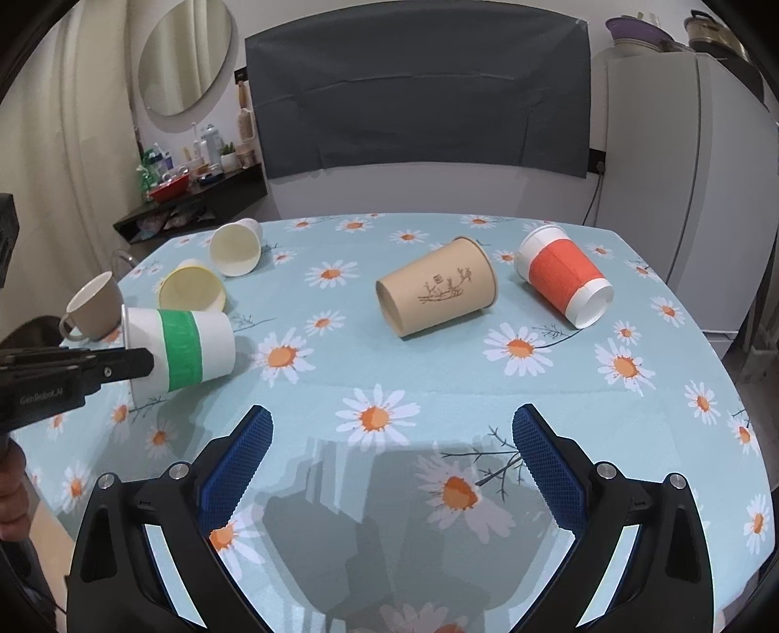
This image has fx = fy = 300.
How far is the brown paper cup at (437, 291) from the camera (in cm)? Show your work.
Actual size ≈ 5.8 cm
Edges: (424, 255), (449, 321)
Size in the image = √((449 - 424)² + (321 - 255)²) = 71 px
Distance from the camera = focal length × actual size / size in the image = 300 × 5.8 / 71 = 24.5 cm
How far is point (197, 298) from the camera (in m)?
0.29
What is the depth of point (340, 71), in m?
0.70
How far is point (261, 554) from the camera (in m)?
0.12
